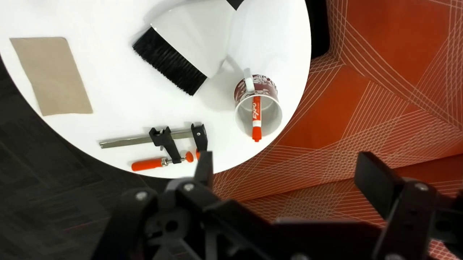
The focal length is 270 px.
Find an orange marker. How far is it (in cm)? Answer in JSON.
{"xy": [256, 112], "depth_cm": 44.6}
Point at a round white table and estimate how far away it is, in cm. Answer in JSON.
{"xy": [123, 94], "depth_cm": 55.3}
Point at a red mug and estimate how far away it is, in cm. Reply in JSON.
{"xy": [265, 86], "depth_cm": 49.9}
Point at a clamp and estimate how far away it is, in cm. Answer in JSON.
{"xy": [169, 146], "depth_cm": 60.6}
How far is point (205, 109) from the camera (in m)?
0.577
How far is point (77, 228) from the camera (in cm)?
197.3
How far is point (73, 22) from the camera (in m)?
0.472
